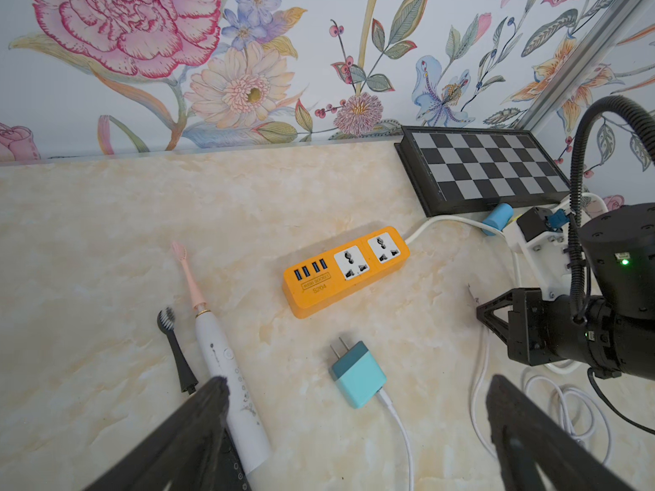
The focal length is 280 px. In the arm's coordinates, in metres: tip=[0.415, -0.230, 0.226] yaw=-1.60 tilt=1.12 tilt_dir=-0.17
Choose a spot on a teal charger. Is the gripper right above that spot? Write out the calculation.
Teal charger: pixel (358, 374)
Spot straight below the gripper: (298, 431)
Offset right in the image ≈ 0.049 m
Offset up in the image ≈ 0.041 m
Image right, in the arm's axes = (cos(yaw), sin(yaw)) = (cos(-1.60), sin(-1.60)) = (-0.029, -1.000)
Image up, in the arm's axes = (-sin(yaw), cos(yaw)) = (1.000, -0.029)
Move = offset right · image right + offset up · image up = 0.049 · (-0.029, -1.000) + 0.041 · (1.000, -0.029) = (0.040, -0.050) m
Target = tip + move = (0.415, -0.230) + (0.040, -0.050) = (0.455, -0.280) m
Distance to move = √(0.040² + (-0.050)²) = 0.064 m
Lined up (within 0.02 m)? 0.064 ≥ 0.02, so no
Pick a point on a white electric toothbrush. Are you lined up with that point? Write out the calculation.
White electric toothbrush: pixel (221, 362)
Spot straight below the gripper: (298, 431)
Offset right in the image ≈ -0.075 m
Offset up in the image ≈ 0.047 m
Image right, in the arm's axes = (cos(yaw), sin(yaw)) = (cos(-1.60), sin(-1.60)) = (-0.029, -1.000)
Image up, in the arm's axes = (-sin(yaw), cos(yaw)) = (1.000, -0.029)
Move = offset right · image right + offset up · image up = -0.075 · (-0.029, -1.000) + 0.047 · (1.000, -0.029) = (0.049, 0.074) m
Target = tip + move = (0.415, -0.230) + (0.049, 0.074) = (0.464, -0.156) m
Distance to move = √(0.049² + 0.074²) = 0.089 m
Lined up (within 0.02 m)? 0.089 ≥ 0.02, so no
